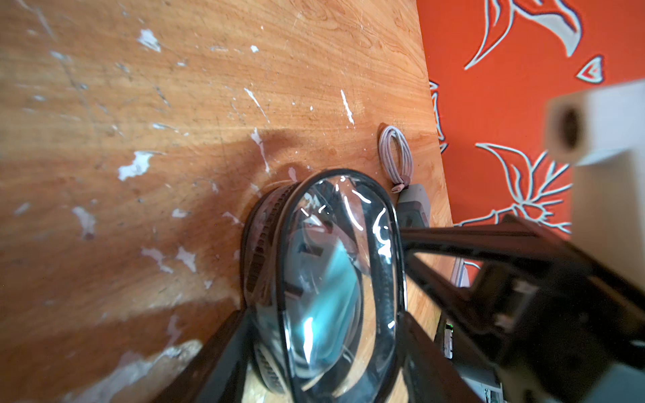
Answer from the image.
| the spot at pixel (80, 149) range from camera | 7cm |
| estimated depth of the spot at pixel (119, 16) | 8cm |
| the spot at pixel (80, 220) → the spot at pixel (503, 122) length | 64cm |
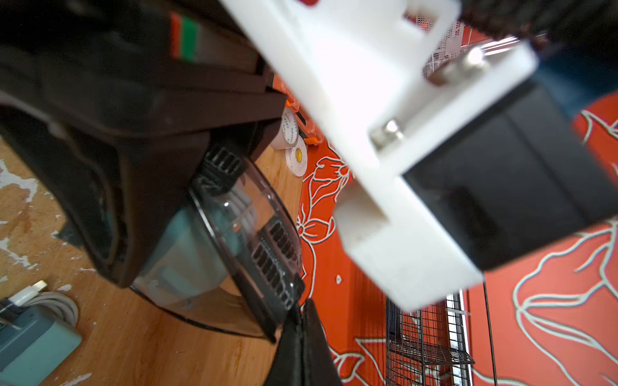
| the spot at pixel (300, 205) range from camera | 73cm |
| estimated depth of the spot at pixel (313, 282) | 62cm |
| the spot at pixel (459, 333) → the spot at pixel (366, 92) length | 55cm |
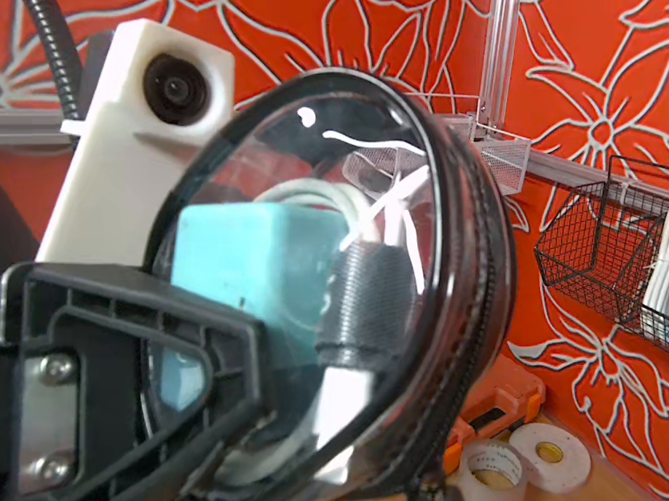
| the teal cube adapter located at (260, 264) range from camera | 10cm |
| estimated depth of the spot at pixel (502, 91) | 81cm |
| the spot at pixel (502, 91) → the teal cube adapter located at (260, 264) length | 82cm |
